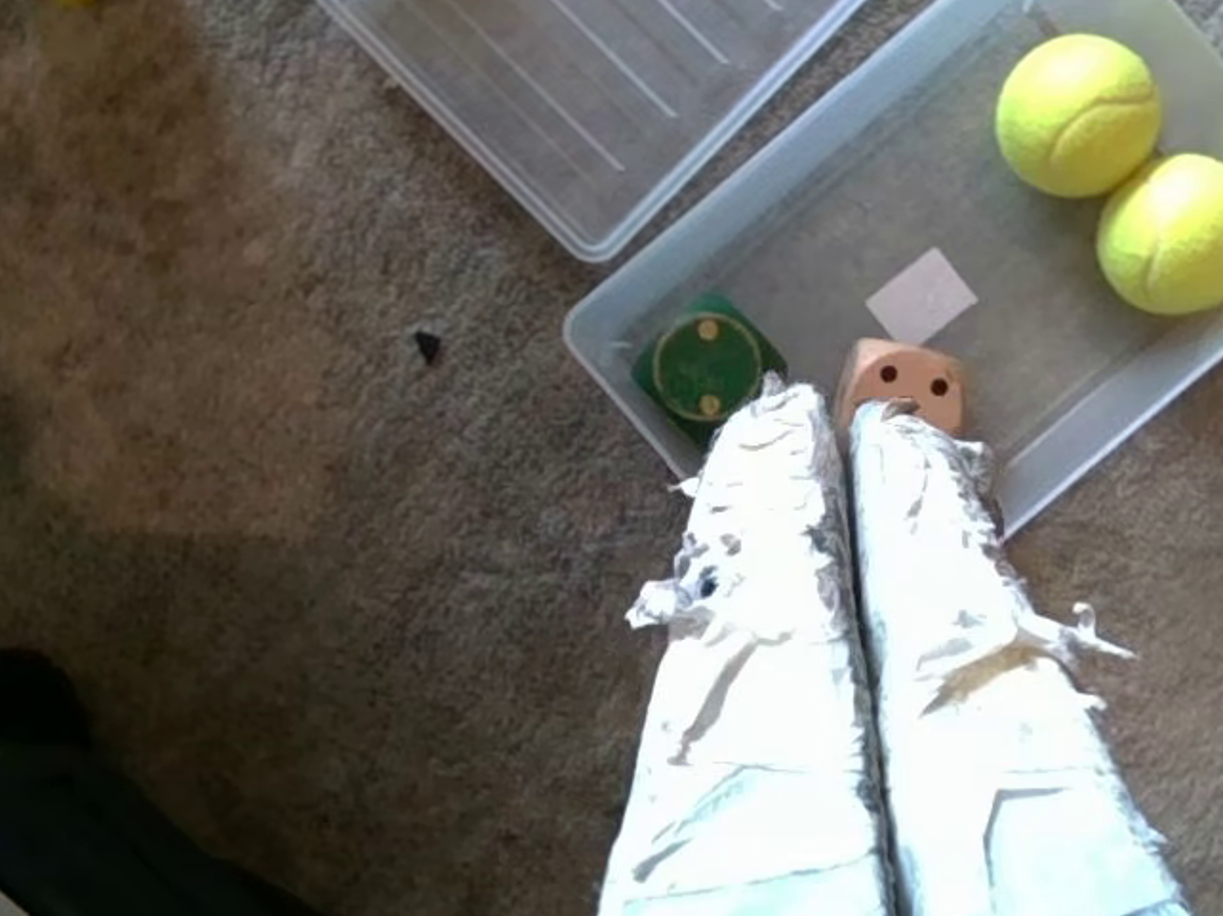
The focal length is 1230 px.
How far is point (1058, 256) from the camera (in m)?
0.562
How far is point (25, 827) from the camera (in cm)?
33.7
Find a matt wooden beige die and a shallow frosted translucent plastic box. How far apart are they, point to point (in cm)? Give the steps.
Matt wooden beige die: pixel (892, 372), depth ≈ 51.4 cm
Shallow frosted translucent plastic box: pixel (875, 185), depth ≈ 56.1 cm
Offset across the image ≈ 9.1 cm
Depth offset = 56.1 - 51.4 = 4.7 cm
Total distance = √(offset across the image² + depth offset²) = √(9.1² + 4.7²) = 10.2 cm
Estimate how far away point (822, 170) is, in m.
0.561
